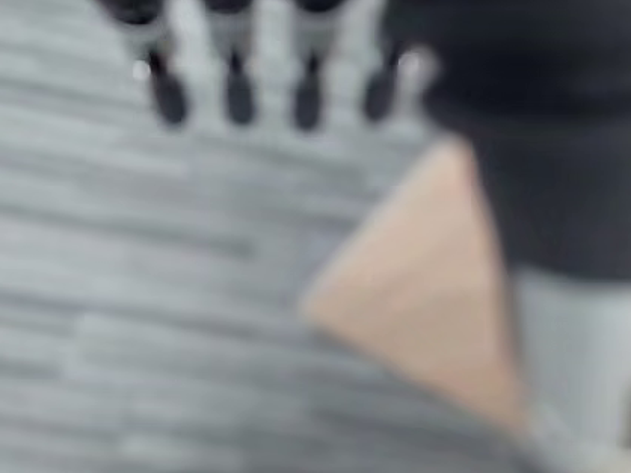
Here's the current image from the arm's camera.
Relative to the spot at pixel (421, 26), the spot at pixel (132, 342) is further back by 0.445 metres.
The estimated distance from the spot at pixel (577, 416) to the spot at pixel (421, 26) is 0.117 metres.
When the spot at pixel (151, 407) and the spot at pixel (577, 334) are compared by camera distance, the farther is the spot at pixel (151, 407).
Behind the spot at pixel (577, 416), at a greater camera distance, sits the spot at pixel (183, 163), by 0.547 metres.
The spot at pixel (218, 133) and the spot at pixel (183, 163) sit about 0.075 metres from each other.
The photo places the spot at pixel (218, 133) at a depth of 0.724 metres.
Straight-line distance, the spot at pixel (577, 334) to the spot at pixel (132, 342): 0.520 metres.
